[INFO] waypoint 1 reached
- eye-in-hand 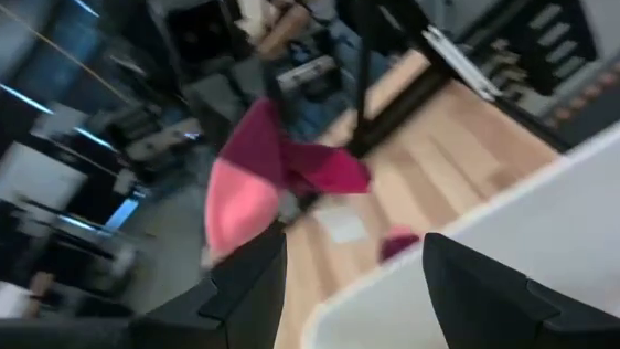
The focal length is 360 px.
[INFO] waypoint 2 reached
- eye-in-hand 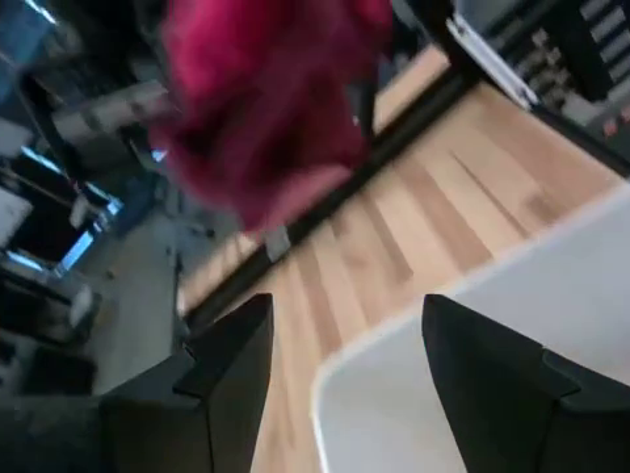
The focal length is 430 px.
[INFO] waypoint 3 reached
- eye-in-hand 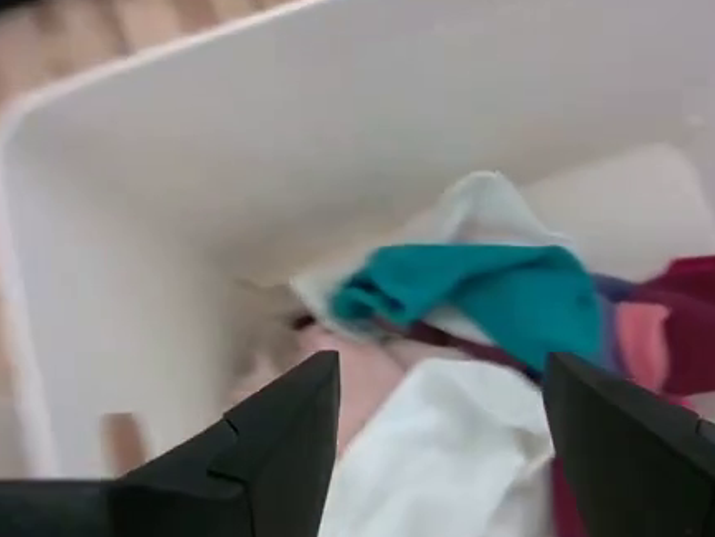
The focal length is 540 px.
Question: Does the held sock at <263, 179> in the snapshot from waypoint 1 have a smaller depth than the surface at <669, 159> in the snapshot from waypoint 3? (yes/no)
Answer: Yes.

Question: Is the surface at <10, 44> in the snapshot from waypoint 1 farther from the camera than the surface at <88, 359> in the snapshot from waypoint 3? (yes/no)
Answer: Yes.

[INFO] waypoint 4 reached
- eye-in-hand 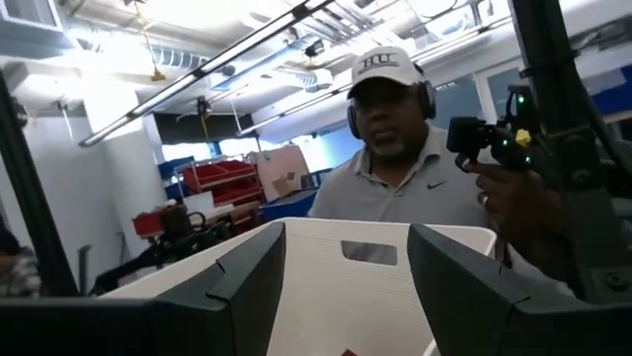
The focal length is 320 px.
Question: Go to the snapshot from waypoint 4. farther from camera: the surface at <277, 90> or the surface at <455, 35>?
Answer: The surface at <277, 90>.

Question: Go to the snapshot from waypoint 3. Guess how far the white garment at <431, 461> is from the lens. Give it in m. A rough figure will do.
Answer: 0.2 m.

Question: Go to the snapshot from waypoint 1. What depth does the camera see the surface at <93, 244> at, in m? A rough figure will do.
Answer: 4.1 m.

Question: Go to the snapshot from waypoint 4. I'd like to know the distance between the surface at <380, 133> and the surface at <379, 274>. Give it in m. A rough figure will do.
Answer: 0.4 m.

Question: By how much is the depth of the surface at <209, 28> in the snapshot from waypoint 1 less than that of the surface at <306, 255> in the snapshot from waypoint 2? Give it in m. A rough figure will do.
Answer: 0.5 m.

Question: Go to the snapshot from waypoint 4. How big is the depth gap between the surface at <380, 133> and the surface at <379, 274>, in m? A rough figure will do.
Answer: 0.3 m.

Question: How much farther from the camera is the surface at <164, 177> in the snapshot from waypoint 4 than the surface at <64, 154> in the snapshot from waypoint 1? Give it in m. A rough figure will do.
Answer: 0.8 m.

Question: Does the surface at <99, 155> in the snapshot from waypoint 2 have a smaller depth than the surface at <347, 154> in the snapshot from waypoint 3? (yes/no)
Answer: Yes.

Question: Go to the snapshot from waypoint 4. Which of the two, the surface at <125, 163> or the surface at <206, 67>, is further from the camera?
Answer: The surface at <125, 163>.

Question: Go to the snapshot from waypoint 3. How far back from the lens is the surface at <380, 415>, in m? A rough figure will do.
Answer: 0.2 m.

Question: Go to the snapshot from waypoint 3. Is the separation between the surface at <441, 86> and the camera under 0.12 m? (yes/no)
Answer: No.

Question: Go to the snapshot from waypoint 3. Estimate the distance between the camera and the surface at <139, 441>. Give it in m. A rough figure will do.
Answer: 0.2 m.

